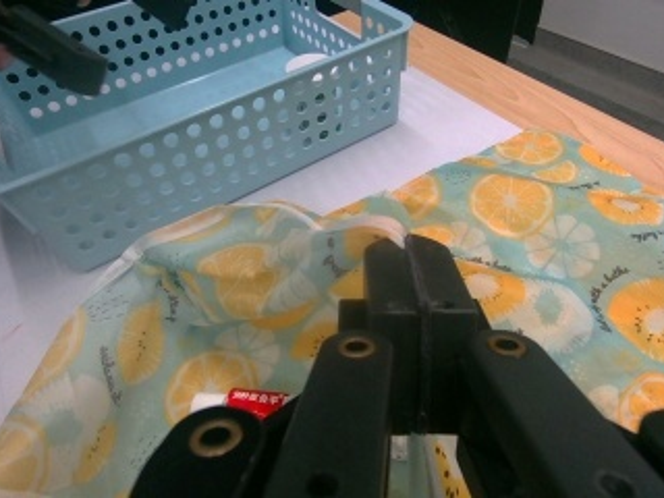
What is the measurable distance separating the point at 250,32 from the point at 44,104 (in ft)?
0.66

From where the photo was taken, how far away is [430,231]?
0.962ft

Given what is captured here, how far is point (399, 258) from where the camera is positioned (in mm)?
108

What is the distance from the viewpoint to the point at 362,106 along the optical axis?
34.3 cm

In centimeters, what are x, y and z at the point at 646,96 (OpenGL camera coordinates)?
(105.4, 51.2, -142.9)

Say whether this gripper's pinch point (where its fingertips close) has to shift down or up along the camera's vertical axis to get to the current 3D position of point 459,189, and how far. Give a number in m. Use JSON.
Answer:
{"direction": "up", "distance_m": 0.046}

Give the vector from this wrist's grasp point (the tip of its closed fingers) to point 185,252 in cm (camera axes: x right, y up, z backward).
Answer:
(-8.2, 0.5, -9.6)

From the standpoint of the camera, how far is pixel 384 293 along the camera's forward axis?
8.7cm

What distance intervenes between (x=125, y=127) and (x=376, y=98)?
22.9 cm

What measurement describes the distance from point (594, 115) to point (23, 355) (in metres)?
0.47

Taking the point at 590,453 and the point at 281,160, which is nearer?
the point at 590,453

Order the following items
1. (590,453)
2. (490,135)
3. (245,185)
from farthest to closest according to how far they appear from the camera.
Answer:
(490,135) > (245,185) > (590,453)

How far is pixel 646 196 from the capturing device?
28.0 centimetres

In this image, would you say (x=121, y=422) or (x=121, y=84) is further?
(x=121, y=84)

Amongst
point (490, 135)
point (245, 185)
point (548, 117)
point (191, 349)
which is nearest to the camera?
point (191, 349)

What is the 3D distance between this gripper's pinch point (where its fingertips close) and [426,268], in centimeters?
1.8

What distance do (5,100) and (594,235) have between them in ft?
1.50

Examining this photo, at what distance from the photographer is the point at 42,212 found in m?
0.26

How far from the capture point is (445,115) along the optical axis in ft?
1.26

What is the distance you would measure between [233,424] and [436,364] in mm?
37

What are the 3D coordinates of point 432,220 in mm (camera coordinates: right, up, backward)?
(67, 18, -293)

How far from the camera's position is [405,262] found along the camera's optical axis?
10.3 cm

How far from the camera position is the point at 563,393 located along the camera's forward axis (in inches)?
2.30

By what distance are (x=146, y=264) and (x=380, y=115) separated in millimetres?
221

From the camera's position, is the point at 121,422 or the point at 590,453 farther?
the point at 121,422

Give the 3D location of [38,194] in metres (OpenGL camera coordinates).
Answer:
(-0.158, 0.030, -0.254)

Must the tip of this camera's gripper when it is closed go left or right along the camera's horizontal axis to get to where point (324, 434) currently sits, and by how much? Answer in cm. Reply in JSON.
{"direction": "left", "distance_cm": 1.7}
